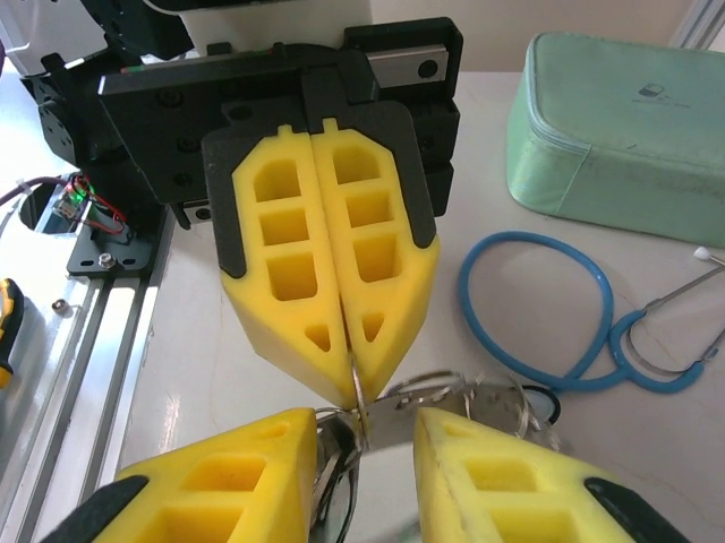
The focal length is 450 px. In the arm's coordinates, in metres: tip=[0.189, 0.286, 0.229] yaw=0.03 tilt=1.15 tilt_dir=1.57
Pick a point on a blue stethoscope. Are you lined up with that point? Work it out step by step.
Blue stethoscope: at (625, 372)
Going straight down, the gripper lands: below the image
Gap right in the image ≈ 0.216 m
Gap up in the image ≈ 0.123 m
Image right, in the arm's axes = (cos(yaw), sin(yaw)) = (cos(0.03), sin(0.03)) = (1.000, 0.030)
Image up, in the arm's axes = (-sin(yaw), cos(yaw)) = (-0.030, 1.000)
Move = gap right × image right + gap up × image up = 0.216 × (1.000, 0.030) + 0.123 × (-0.030, 1.000) = (0.212, 0.129) m
Goal = tip + move = (0.189, 0.286) + (0.212, 0.129) = (0.401, 0.415) m
Distance to move = √(0.212² + 0.129²) = 0.248 m
Lined up (within 0.02 m)? 0.248 ≥ 0.02, so no
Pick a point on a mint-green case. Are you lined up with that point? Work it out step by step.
Mint-green case: at (617, 121)
Going straight down, the gripper lands: below the image
Gap right in the image ≈ 0.245 m
Gap up in the image ≈ 0.338 m
Image right, in the arm's axes = (cos(yaw), sin(yaw)) = (cos(0.03), sin(0.03)) = (1.000, 0.030)
Image up, in the arm's axes = (-sin(yaw), cos(yaw)) = (-0.030, 1.000)
Move = gap right × image right + gap up × image up = 0.245 × (1.000, 0.030) + 0.338 × (-0.030, 1.000) = (0.235, 0.345) m
Goal = tip + move = (0.189, 0.286) + (0.235, 0.345) = (0.424, 0.631) m
Distance to move = √(0.235² + 0.345²) = 0.417 m
Lined up (within 0.02 m)? 0.417 ≥ 0.02, so no
